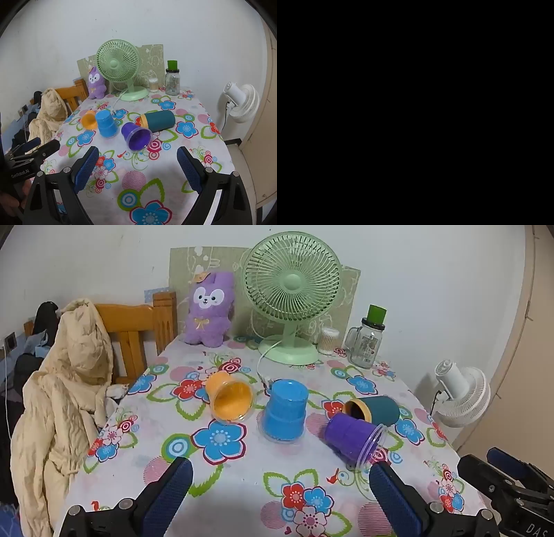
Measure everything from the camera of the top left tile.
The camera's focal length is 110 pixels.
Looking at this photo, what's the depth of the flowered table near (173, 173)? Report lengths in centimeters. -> 22.5 cm
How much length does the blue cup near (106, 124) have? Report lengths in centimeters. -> 9.6 cm
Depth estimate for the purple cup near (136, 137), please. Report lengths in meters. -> 0.329 m
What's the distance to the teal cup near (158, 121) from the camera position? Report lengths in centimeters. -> 32.5 cm
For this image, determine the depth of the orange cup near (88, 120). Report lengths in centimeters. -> 42.5 cm
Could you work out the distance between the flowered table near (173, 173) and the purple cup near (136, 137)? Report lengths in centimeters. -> 15.5 cm
